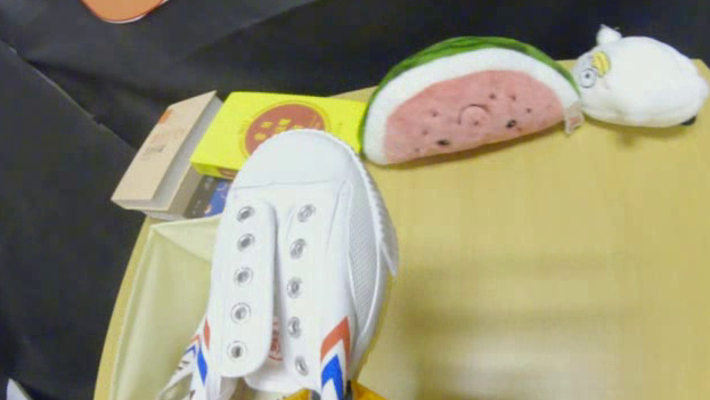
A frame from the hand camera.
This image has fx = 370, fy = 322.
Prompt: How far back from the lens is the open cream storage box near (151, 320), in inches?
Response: Depth: 14.0 in.

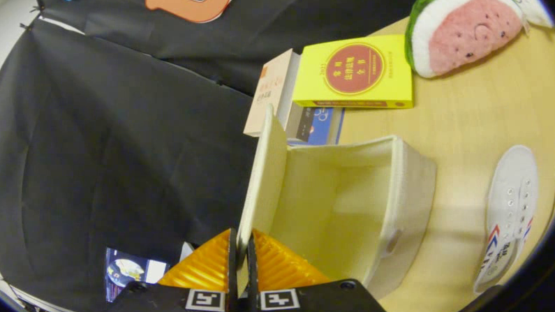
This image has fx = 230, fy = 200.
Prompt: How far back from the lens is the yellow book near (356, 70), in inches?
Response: Depth: 16.3 in.

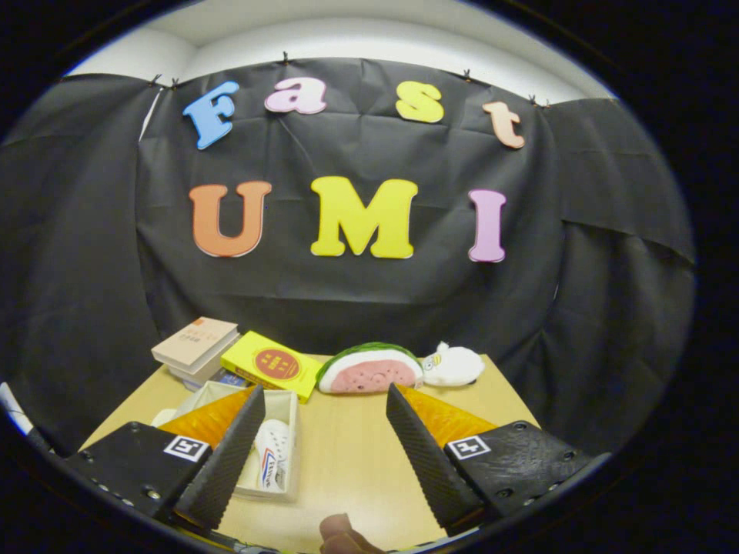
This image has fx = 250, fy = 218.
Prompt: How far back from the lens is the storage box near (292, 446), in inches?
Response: Depth: 10.6 in.

